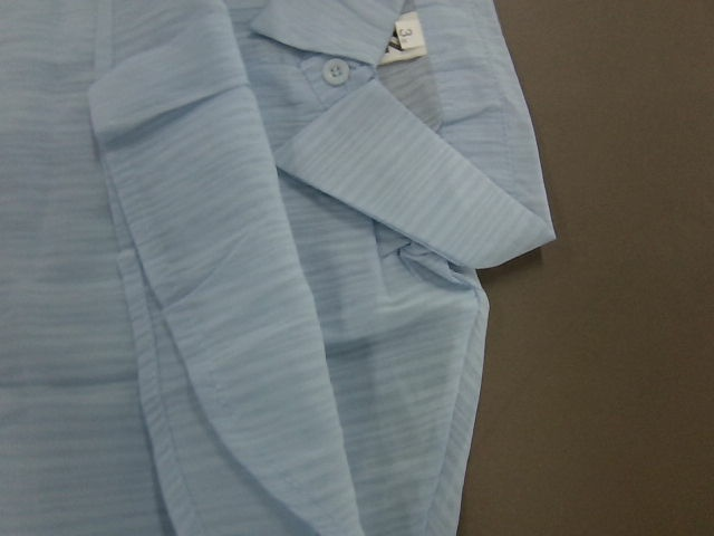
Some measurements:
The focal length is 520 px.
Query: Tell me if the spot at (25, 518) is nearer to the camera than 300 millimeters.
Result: Yep
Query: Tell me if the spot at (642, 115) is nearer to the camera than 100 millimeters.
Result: Nope
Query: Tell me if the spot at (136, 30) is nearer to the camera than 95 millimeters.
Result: Nope
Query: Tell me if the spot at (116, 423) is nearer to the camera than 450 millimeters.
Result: Yep
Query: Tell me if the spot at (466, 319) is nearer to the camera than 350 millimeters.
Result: Yep
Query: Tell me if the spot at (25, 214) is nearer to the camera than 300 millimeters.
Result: Yep
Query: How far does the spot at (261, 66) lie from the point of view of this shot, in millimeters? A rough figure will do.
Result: 233 millimeters
